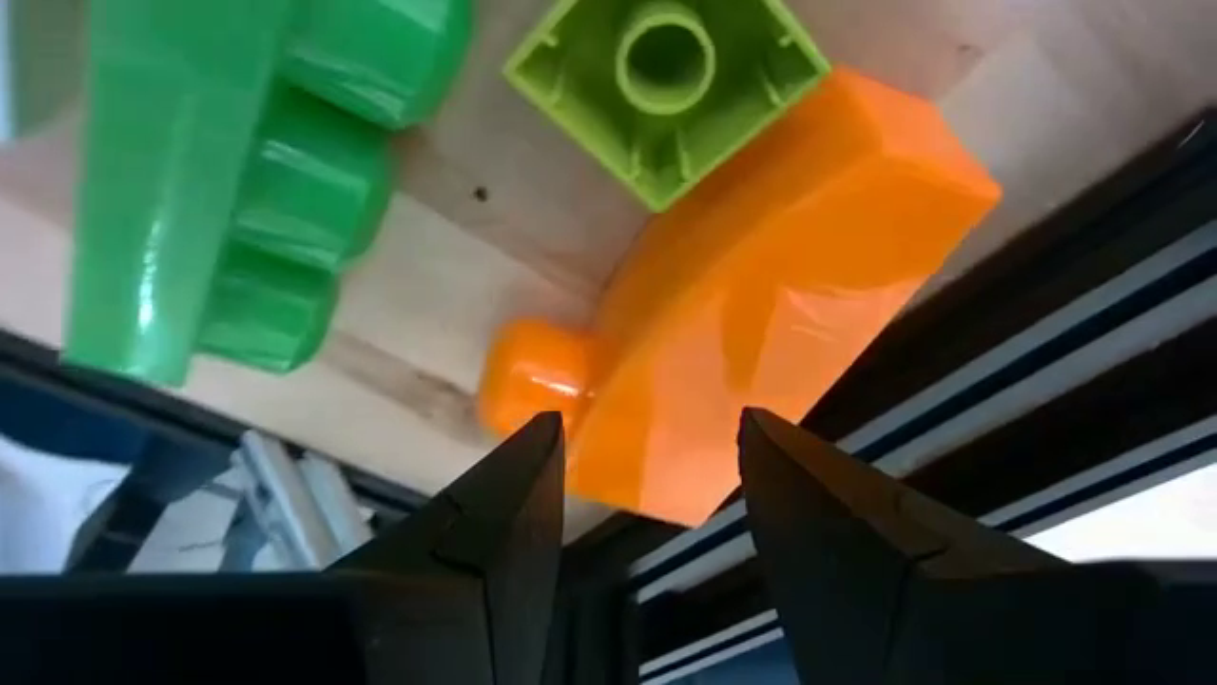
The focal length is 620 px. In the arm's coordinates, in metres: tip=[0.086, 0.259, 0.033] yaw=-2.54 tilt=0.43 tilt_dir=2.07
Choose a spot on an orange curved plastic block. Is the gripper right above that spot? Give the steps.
Orange curved plastic block: at (763, 326)
Spot straight below the gripper: (663, 393)
Gap right in the image ≈ 0.015 m
Gap up in the image ≈ 0.017 m
Image right, in the arm's axes = (cos(yaw), sin(yaw)) = (cos(-2.54), sin(-2.54)) = (-0.824, -0.566)
Image up, in the arm's axes = (-sin(yaw), cos(yaw)) = (0.566, -0.824)
Move = gap right × image right + gap up × image up = 0.015 × (-0.824, -0.566) + 0.017 × (0.566, -0.824) = (-0.003, -0.022) m
New position = tip + move = (0.086, 0.259) + (-0.003, -0.022) = (0.083, 0.237) m
Length of the move = √((-0.003)² + (-0.022)²) = 0.022 m
Lined up (within 0.02 m)? 0.022 ≥ 0.02, so no
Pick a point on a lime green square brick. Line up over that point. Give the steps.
Lime green square brick: at (664, 77)
Spot straight below the gripper: (663, 393)
Gap right in the image ≈ -0.004 m
Gap up in the image ≈ 0.054 m
Image right, in the arm's axes = (cos(yaw), sin(yaw)) = (cos(-2.54), sin(-2.54)) = (-0.824, -0.566)
Image up, in the arm's axes = (-sin(yaw), cos(yaw)) = (0.566, -0.824)
Move = gap right × image right + gap up × image up = -0.004 × (-0.824, -0.566) + 0.054 × (0.566, -0.824) = (0.034, -0.042) m
New position = tip + move = (0.086, 0.259) + (0.034, -0.042) = (0.120, 0.217) m
Length of the move = √(0.034² + (-0.042)²) = 0.054 m
Lined up before the move (within 0.02 m)? 0.054 ≥ 0.02, so no
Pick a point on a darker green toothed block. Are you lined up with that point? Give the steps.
Darker green toothed block: at (227, 172)
Spot straight below the gripper: (663, 393)
Gap right in the image ≈ -0.067 m
Gap up in the image ≈ 0.044 m
Image right, in the arm's axes = (cos(yaw), sin(yaw)) = (cos(-2.54), sin(-2.54)) = (-0.824, -0.566)
Image up, in the arm's axes = (-sin(yaw), cos(yaw)) = (0.566, -0.824)
Move = gap right × image right + gap up × image up = -0.067 × (-0.824, -0.566) + 0.044 × (0.566, -0.824) = (0.080, 0.002) m
New position = tip + move = (0.086, 0.259) + (0.080, 0.002) = (0.166, 0.261) m
Length of the move = √(0.080² + 0.002²) = 0.080 m
Lined up (within 0.02 m)? 0.080 ≥ 0.02, so no
